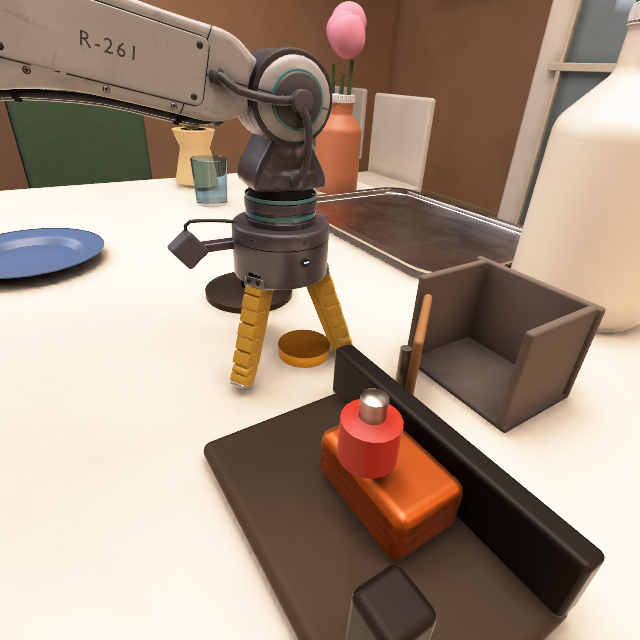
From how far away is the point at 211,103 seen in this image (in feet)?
0.971

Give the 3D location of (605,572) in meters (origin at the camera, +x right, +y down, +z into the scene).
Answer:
(0.180, 0.159, 0.269)

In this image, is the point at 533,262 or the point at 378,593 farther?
the point at 533,262

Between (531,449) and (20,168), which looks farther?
(20,168)

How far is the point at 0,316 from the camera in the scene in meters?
0.499

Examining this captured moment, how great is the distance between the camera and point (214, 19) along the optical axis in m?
3.059

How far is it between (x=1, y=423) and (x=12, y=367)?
0.275 feet

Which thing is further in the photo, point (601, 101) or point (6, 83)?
point (601, 101)

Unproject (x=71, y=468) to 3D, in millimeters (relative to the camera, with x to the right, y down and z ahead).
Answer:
(-185, 111, 319)

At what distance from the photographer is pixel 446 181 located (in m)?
3.791

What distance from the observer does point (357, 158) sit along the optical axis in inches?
41.14

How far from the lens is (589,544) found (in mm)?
217

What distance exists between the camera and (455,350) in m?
0.470

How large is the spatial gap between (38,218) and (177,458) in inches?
27.61

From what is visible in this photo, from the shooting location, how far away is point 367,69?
12.701 feet

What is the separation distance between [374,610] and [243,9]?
12.610ft

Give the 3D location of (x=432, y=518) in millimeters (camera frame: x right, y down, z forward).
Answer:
(65, 114, 246)

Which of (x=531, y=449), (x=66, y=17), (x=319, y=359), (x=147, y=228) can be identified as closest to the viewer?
(x=66, y=17)

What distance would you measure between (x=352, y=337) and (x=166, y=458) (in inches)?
9.55

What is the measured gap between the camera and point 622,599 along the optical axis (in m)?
0.256

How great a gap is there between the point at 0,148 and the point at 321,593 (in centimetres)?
346.9

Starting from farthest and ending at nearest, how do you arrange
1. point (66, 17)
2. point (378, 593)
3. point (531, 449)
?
point (531, 449), point (66, 17), point (378, 593)

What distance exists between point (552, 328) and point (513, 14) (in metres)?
3.579
